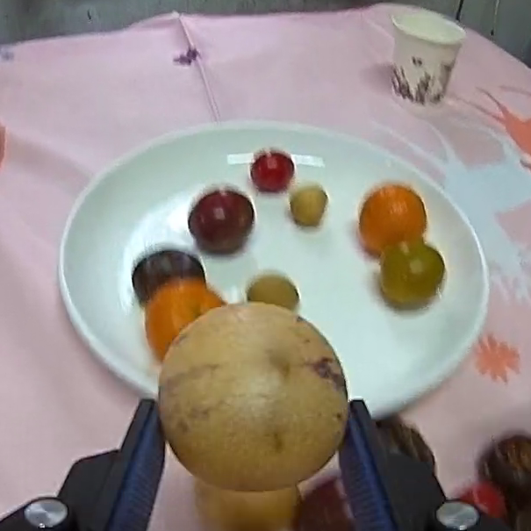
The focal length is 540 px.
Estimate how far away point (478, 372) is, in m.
0.292
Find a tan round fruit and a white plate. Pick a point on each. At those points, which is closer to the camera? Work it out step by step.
Tan round fruit: at (251, 397), depth ≈ 9.9 cm
White plate: at (398, 356), depth ≈ 29.1 cm
Comparison: 9.9 < 29.1
Closer to the camera: tan round fruit
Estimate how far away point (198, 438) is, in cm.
10.1
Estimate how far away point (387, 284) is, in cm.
30.4
